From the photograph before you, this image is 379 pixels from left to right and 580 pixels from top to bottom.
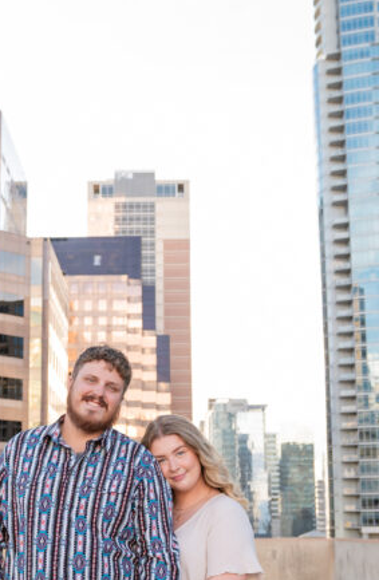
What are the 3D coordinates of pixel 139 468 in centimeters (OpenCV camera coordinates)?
(-17, 60, 280)

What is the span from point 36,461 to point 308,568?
14.9 m

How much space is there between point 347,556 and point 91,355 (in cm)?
1385

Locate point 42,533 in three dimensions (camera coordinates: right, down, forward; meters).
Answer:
(-0.49, 0.81, 2.73)

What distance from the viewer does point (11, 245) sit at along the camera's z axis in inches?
2495

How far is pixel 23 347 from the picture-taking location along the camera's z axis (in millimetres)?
61922

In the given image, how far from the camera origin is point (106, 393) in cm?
289

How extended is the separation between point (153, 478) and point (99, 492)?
185 mm

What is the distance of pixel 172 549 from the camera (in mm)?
2698

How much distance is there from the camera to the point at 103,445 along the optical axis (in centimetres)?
289

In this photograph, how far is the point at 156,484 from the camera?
2.75 metres

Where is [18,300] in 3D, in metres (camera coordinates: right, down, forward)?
(-12.88, 0.83, 62.51)

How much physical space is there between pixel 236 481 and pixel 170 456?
1.31 ft

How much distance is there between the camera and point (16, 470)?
286 centimetres

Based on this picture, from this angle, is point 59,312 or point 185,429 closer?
point 185,429

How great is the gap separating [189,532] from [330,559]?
14.8 m

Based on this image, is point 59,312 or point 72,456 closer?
point 72,456

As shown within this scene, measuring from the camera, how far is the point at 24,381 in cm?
6154

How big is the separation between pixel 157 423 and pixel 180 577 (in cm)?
56

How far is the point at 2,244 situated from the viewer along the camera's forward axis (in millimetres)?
62683
